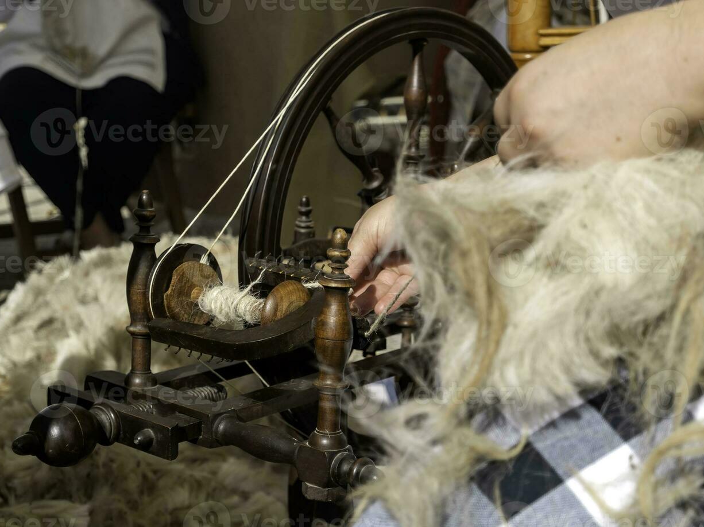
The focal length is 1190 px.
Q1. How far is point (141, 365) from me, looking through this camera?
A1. About 123.6 centimetres from the camera.

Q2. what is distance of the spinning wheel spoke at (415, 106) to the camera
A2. 160.3 centimetres from the camera.

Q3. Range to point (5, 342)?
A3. Somewhere near 187.7 centimetres.

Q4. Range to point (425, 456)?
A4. Close to 88.6 centimetres.

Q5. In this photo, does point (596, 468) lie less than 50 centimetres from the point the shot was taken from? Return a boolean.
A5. false

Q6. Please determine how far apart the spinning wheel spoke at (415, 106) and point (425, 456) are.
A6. That's roughly 80.6 centimetres.

